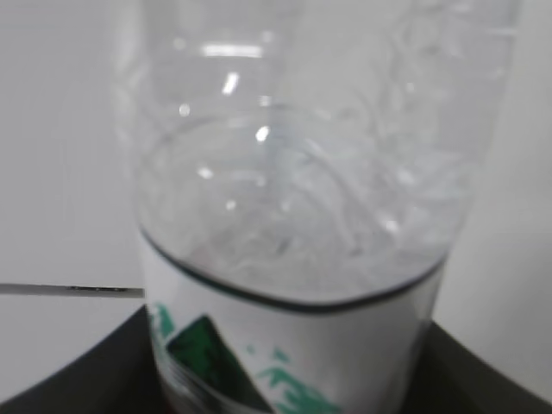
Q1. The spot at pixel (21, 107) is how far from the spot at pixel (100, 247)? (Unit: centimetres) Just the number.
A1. 11.7

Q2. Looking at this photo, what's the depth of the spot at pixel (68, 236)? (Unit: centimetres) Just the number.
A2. 32.1

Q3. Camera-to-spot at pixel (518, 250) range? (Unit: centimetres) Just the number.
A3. 25.3

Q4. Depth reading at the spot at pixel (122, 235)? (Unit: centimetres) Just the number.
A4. 33.0

